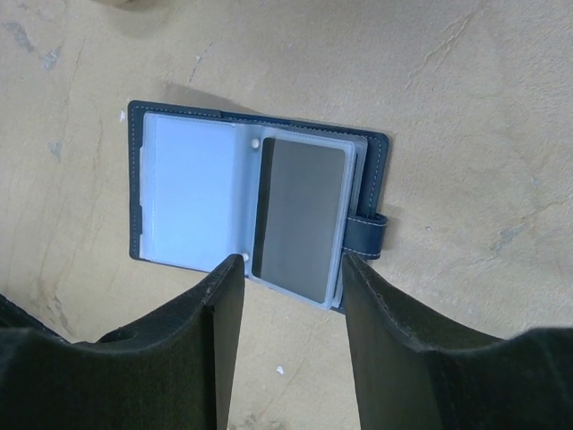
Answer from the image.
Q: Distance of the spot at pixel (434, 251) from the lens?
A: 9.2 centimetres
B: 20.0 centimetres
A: B
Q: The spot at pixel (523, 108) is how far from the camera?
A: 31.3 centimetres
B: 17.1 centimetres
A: B
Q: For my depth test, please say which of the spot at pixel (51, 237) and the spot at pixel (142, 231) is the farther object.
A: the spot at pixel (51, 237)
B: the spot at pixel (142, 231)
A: A
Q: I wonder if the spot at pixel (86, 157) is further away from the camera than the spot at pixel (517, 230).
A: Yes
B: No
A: A
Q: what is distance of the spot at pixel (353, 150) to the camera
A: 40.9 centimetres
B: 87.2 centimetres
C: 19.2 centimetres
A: C
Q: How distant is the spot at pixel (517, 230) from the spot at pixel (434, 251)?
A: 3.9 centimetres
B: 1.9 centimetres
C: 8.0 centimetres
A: A
